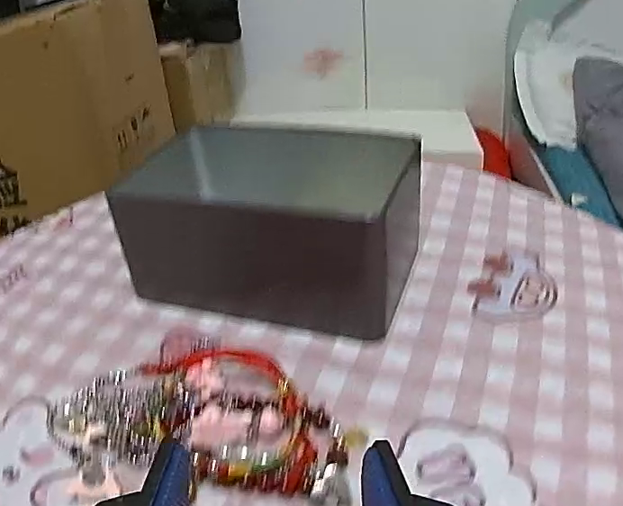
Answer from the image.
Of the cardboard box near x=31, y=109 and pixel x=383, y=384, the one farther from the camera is the cardboard box near x=31, y=109.
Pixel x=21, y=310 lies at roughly 0.30 metres from the camera.
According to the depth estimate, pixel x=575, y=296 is 0.28 metres from the camera.
